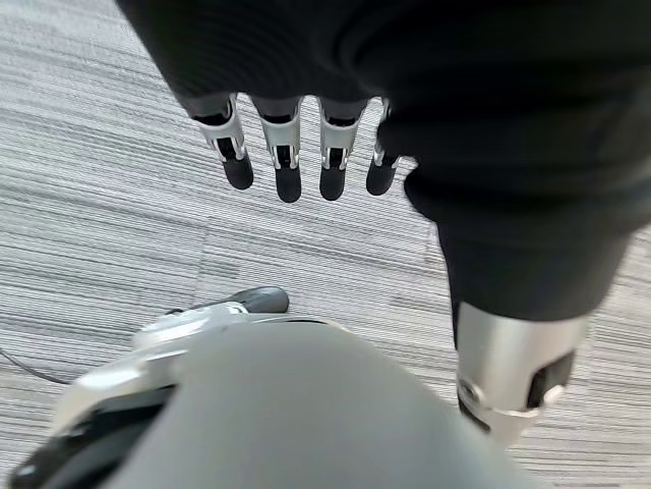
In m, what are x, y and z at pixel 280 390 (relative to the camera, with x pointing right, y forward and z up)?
(-0.012, 0.076, -0.030)

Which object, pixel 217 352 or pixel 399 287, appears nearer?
pixel 217 352

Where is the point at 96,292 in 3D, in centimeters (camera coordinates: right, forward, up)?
(-37.3, 50.8, -4.6)

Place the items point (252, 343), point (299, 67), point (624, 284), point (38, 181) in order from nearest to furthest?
point (299, 67), point (252, 343), point (38, 181), point (624, 284)

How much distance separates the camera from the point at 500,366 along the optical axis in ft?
0.256

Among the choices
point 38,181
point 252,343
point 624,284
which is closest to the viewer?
point 252,343

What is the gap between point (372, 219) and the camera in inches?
21.85

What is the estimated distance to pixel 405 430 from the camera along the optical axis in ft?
0.212

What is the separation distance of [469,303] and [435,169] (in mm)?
32

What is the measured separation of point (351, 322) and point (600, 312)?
1.702 ft

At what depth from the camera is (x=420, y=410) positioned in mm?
70

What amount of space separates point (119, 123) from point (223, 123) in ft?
1.689

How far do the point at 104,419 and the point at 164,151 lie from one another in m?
0.526

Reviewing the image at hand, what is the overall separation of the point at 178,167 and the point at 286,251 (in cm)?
22.5

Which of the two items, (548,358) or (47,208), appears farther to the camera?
(47,208)

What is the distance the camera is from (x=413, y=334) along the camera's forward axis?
57.6 centimetres

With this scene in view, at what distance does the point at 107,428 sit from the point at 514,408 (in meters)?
0.119

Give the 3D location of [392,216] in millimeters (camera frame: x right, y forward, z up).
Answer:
(109, 564, 84)

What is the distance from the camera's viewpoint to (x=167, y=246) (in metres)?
0.525

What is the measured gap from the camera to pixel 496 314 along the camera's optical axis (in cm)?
7.0

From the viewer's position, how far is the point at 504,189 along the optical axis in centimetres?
5.4

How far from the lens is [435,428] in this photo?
7.7 cm
